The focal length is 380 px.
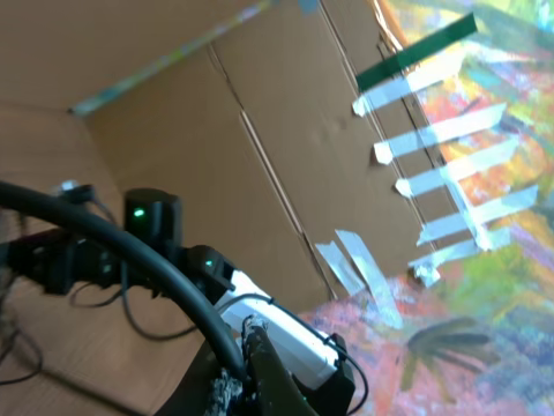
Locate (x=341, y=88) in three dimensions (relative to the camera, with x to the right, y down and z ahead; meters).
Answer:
(0.169, -0.320, 1.024)

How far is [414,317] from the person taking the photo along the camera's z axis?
111.0 centimetres

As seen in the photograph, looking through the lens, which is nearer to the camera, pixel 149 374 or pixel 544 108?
pixel 149 374

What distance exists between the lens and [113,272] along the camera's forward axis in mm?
440

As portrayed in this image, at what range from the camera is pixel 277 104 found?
1.04 m

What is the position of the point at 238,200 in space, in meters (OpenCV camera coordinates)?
(-0.114, -0.022, 1.083)

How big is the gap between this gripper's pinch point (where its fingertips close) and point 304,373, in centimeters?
43.7

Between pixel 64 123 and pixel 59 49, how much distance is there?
1.013ft

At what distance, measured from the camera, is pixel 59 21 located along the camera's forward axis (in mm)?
637

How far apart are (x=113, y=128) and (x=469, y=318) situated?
1.16 metres

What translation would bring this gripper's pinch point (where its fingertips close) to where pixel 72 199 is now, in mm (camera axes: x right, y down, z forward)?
(-231, -44, 324)

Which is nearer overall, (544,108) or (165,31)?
(165,31)

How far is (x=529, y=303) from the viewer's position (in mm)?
1083

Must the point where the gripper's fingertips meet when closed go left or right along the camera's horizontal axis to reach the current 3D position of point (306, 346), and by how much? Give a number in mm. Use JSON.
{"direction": "right", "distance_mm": 46}

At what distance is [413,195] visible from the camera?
1056 millimetres

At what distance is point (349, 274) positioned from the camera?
43.25 inches

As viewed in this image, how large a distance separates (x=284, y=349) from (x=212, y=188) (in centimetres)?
67.5

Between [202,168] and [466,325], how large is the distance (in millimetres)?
874

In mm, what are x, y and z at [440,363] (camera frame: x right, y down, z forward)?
(471, 451, 1126)

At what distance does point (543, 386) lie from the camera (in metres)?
1.12

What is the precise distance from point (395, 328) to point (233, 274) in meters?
0.78

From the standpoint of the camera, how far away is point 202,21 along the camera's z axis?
3.047 ft

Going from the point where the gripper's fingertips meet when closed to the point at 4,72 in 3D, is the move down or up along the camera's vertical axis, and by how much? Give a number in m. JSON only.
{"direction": "up", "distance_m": 0.303}

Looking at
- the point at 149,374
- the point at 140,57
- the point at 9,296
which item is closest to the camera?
the point at 9,296

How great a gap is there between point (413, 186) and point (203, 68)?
2.175 feet

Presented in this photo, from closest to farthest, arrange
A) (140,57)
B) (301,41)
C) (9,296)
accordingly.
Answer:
(9,296), (140,57), (301,41)
